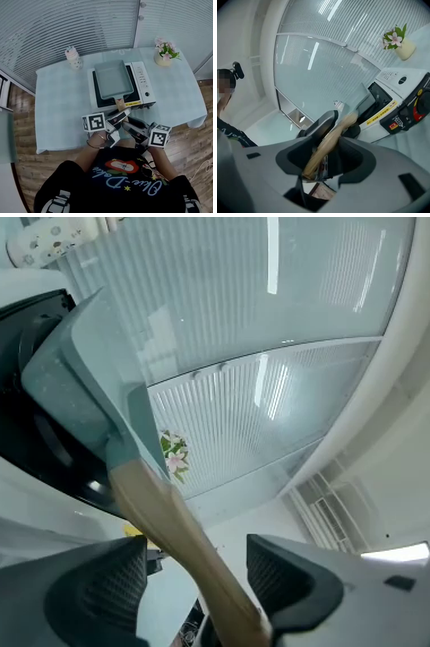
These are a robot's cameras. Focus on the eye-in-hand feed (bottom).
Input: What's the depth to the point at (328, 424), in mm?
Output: 1551 millimeters.
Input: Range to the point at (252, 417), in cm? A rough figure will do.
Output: 91 centimeters.
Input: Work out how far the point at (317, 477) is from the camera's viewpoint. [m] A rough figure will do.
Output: 3.21 meters.
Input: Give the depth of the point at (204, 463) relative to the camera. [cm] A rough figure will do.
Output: 104 centimeters.
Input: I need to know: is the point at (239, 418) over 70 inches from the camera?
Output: No.
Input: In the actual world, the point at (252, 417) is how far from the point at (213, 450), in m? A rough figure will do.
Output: 0.29 meters.
